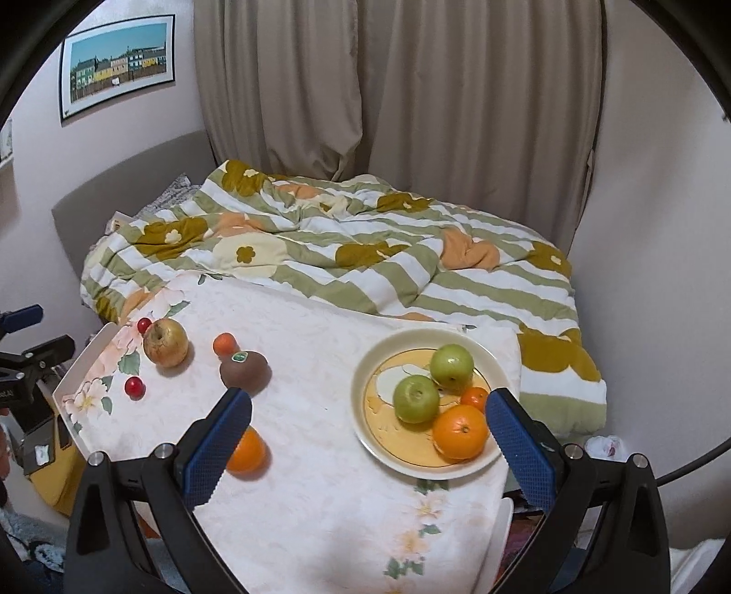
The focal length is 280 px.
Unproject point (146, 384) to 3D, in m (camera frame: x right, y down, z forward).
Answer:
(-0.331, 0.108, 0.316)

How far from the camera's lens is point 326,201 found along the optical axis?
1.11 metres

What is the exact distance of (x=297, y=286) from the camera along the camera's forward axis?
2.479ft

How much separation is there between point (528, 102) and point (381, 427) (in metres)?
1.36

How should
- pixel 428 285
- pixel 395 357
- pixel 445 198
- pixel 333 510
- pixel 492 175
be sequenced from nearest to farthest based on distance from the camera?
1. pixel 333 510
2. pixel 395 357
3. pixel 428 285
4. pixel 492 175
5. pixel 445 198

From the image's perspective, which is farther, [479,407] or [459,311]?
[459,311]

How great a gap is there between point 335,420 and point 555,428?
42.7 centimetres

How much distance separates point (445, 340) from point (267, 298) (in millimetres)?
295

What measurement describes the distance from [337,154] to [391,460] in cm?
135.6

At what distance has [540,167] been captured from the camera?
1021 mm

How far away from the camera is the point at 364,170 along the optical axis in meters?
1.35

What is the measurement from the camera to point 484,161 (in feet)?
3.64

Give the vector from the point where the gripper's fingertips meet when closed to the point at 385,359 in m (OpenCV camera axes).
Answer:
(0.023, 0.025, 0.229)

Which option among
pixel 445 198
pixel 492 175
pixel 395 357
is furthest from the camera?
pixel 445 198

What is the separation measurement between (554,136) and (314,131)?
1.18 m

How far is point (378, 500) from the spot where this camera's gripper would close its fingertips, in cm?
19.1

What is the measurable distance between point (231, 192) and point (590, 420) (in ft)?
4.72

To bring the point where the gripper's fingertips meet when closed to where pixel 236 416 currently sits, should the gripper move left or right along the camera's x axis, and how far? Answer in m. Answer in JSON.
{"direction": "left", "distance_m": 0.050}

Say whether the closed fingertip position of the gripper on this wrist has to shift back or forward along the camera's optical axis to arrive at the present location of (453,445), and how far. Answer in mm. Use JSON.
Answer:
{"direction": "forward", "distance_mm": 114}

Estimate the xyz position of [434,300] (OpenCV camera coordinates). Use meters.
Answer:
(0.183, -0.030, 0.741)

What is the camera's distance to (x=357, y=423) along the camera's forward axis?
0.891 feet

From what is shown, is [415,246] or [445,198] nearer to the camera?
[415,246]

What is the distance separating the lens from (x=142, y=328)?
0.37 meters

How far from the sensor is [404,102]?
3.395 feet

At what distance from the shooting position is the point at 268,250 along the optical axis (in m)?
0.85

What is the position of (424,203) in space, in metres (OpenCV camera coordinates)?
(0.259, -0.483, 1.164)

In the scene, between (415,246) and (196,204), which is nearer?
(415,246)
